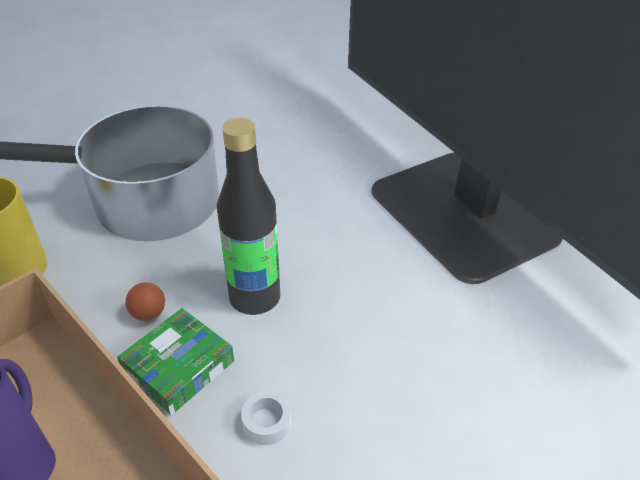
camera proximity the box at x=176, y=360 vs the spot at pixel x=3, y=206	the box at x=176, y=360
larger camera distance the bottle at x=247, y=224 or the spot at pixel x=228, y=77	the spot at pixel x=228, y=77
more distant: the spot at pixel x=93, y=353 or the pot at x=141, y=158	the pot at x=141, y=158
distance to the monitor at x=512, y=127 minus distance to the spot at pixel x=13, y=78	-40 centimeters
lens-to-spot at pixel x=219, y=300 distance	73 centimeters
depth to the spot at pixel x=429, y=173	89 centimeters
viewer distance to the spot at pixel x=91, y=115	101 centimeters
